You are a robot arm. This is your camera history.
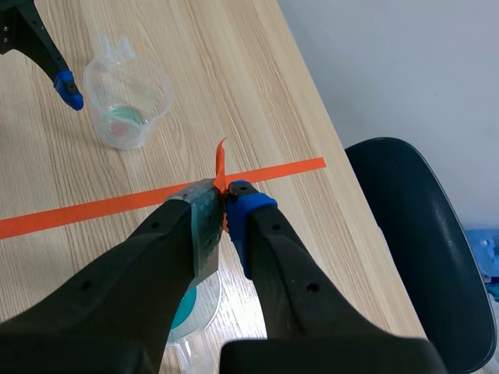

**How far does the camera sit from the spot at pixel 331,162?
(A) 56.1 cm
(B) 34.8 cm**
A

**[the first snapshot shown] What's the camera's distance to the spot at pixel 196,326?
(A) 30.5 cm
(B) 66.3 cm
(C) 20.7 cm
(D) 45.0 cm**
A

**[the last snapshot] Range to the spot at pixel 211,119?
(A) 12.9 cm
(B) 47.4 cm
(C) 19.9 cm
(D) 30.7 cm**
B

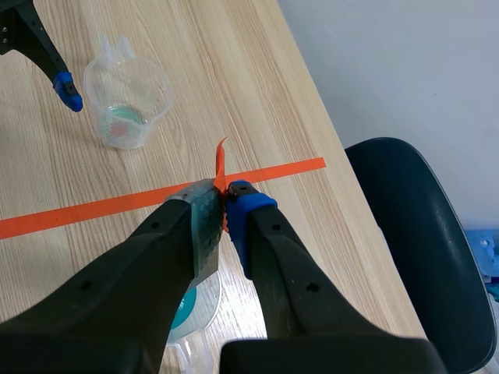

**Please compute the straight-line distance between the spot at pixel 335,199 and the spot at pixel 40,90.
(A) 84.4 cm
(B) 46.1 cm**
B

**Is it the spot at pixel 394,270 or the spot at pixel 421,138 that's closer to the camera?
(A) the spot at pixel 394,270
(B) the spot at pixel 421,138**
A

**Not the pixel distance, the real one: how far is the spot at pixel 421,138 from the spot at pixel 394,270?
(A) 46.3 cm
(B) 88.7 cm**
B

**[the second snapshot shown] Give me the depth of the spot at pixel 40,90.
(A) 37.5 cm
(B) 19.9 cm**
A

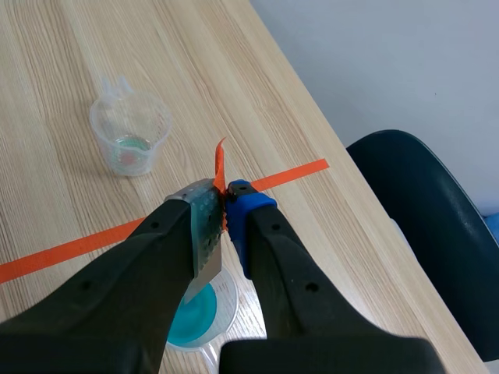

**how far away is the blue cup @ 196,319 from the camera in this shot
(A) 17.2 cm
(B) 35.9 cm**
B

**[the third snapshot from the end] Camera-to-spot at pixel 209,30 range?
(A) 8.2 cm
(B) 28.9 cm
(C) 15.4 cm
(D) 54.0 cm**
D

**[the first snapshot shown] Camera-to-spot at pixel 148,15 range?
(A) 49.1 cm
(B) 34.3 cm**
A

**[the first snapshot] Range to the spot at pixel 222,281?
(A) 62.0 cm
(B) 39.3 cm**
B

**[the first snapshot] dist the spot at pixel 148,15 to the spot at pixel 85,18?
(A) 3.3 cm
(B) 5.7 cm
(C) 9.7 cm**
C

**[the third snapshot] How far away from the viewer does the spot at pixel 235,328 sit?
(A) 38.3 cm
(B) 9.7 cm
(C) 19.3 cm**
A

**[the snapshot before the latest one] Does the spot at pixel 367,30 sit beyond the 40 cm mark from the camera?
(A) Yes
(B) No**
A

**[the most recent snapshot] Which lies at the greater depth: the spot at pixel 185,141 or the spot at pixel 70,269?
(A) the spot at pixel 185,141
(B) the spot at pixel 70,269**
A

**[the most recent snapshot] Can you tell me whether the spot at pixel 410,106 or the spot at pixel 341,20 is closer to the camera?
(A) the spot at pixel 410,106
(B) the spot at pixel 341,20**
B

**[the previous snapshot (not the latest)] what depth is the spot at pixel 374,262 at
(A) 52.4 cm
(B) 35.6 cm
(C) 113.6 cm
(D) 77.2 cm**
A

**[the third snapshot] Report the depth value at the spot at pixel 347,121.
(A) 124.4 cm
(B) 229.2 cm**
A

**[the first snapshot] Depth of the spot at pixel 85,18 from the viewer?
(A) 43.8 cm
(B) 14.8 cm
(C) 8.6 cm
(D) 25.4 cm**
A

